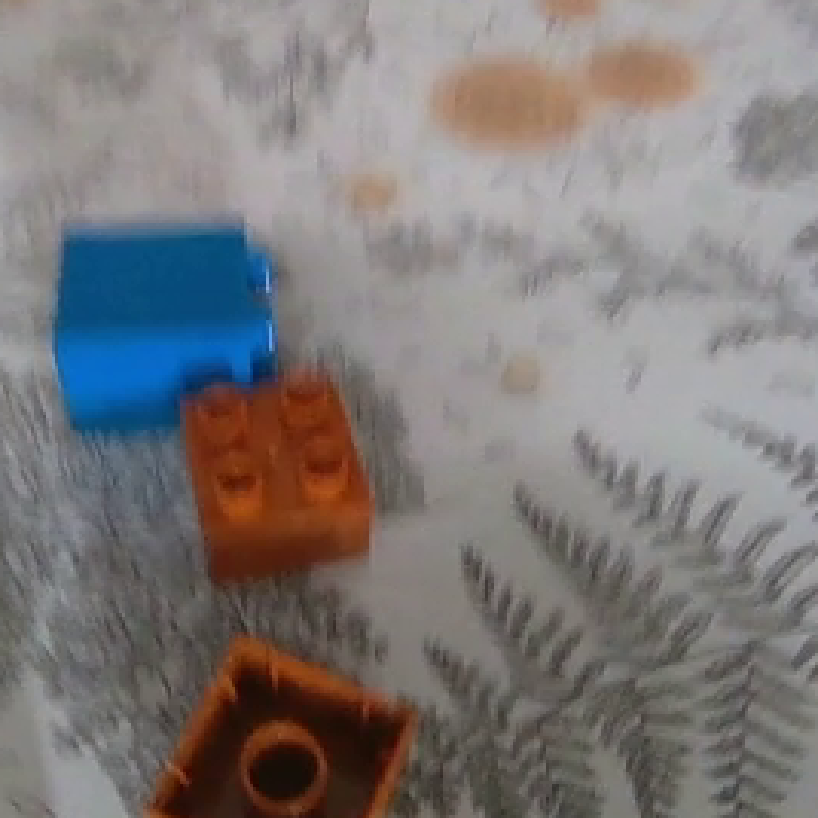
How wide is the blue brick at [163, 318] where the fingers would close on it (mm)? 43 millimetres.
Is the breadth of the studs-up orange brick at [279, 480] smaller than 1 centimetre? No.
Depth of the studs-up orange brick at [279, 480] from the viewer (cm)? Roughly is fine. 22 centimetres.
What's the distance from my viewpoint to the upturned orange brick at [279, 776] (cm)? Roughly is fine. 19 centimetres.
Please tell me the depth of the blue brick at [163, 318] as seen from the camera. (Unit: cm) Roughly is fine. 23 centimetres.
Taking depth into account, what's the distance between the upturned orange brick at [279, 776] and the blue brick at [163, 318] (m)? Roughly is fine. 0.09 metres.
